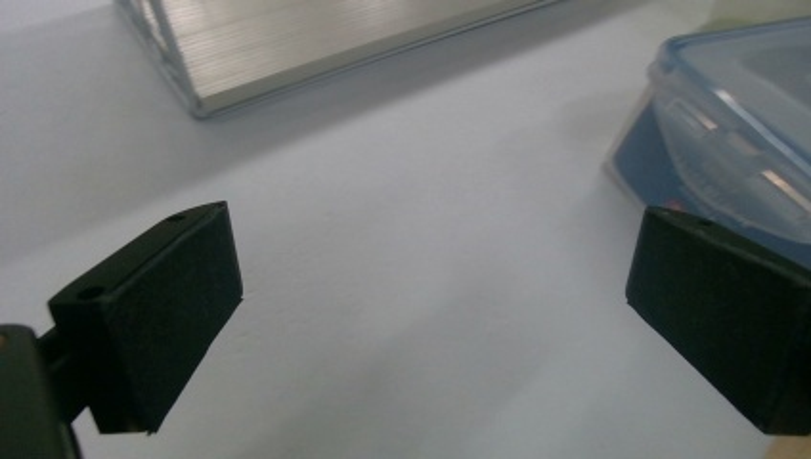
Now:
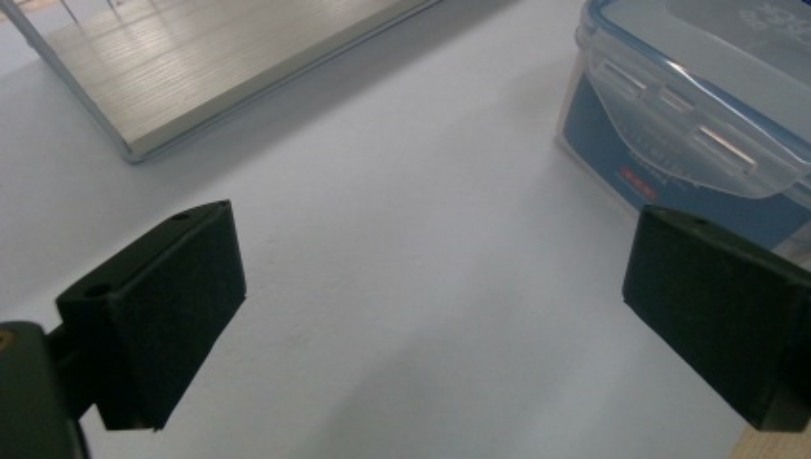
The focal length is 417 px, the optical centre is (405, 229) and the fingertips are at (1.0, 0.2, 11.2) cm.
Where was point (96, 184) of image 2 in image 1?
[160, 132]
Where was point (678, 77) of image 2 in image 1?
[749, 124]
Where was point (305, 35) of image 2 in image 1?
[377, 26]
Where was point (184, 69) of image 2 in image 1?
[258, 38]
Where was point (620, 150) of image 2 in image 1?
[672, 183]
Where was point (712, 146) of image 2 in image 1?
[771, 191]
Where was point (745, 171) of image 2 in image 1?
[801, 217]
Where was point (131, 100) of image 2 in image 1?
[204, 58]
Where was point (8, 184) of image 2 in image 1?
[73, 118]
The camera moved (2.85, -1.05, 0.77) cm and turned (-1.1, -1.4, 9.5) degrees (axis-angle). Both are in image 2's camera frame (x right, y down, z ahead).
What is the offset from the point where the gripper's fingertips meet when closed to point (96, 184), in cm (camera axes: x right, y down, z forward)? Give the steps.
In image 1: (160, 132)
Lens distortion: small
Without the rotation = (160, 132) rotated by (1.1, 1.4, -9.5) degrees = (160, 166)
Parallax in x = 160 - 96 = 64 px
Pixels from centre = 160 - 405 = -245 px
Depth = (focal length · move right - pixels from centre · move ahead) / parallax = (417 · 2.85 - (-245) · 0.77) / 64 = (1188.45 - (-188.65)) / 64 = 1377.1 / 64 = 21.5 cm
Right of the camera ≈ -16.1 cm
Down from the camera ≈ -2.4 cm
Offset = (right, down, depth) - fingertips = (-16.1, -2.4, 21.5) - (1.0, 0.2, 11.2) = (-17.1, -2.6, 10.3) cm
Between the fingers? no
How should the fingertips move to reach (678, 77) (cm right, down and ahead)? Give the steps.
In image 1: (749, 124)
Lens distortion: small
Without the rotation = (749, 124) rotated by (1.1, 1.4, -9.5) degrees = (745, 55)
Parallax in x = 745 - 678 = 67 px
Pixels from centre = 745 - 405 = 340 px
Depth = (focal length · move right - pixels from centre · move ahead) / parallax = (417 · 2.85 - 340 · 0.77) / 67 = (1188.45 - 261.8) / 67 = 926.65 / 67 = 13.8 cm
Right of the camera = (x - centre x) · depth / focal length = (678 - 405) · 13.8 / 417 = 9.0 cm
Down from the camera = (y - centre y) · depth / focal length = (77 - 229) · 13.8 / 417 = -5.0 cm
Offset = (right, down, depth) - fingertips = (9.0, -5.0, 13.8) - (1.0, 0.2, 11.2) = (8.0, -5.2, 2.6) cm
Between the fingers? no
